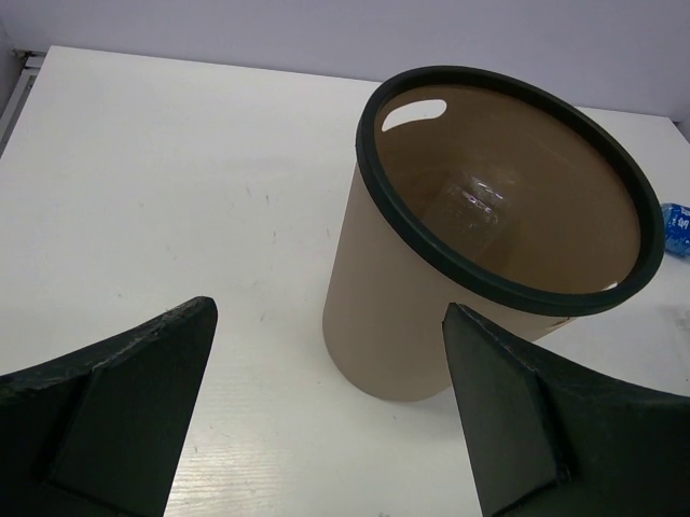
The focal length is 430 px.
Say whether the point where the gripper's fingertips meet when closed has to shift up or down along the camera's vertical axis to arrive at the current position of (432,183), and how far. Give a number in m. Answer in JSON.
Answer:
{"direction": "up", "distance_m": 0.086}

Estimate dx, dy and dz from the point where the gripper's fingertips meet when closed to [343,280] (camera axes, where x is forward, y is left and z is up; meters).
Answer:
(0.173, -0.005, 0.003)

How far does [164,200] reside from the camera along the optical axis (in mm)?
482

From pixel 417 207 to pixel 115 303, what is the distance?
0.302 meters

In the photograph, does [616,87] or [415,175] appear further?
[616,87]

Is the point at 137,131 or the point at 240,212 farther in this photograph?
the point at 137,131

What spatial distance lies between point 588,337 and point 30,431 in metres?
0.558

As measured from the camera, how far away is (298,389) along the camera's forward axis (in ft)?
1.308

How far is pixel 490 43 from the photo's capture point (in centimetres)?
66.6

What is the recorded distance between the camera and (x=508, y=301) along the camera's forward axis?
0.201 meters

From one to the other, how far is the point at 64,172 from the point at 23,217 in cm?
6.9

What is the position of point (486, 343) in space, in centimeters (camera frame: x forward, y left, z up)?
(10.5, -3.5, -2.0)

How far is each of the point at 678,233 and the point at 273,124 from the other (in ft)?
1.909

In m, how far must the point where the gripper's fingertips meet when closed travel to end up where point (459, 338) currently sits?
0.046

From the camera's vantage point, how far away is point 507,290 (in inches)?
7.80

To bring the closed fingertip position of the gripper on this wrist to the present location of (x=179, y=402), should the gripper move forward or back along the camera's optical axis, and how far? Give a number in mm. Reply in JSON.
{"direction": "back", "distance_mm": 29}

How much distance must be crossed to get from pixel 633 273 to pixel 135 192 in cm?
47.8

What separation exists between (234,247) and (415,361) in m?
0.253

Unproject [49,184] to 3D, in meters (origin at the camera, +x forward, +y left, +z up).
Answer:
(0.462, 0.327, 0.086)

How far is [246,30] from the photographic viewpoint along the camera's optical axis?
60.6cm

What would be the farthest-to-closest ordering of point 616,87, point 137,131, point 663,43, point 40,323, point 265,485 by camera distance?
point 616,87 > point 663,43 > point 137,131 > point 40,323 > point 265,485

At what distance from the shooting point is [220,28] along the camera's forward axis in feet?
1.972

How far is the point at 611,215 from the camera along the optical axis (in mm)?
282

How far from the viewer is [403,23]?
623 mm

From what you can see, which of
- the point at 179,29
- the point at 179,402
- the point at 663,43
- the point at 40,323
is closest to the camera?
the point at 179,402

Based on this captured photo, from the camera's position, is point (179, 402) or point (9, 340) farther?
point (9, 340)

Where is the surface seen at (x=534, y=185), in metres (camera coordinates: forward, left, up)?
(0.333, -0.150, 0.061)
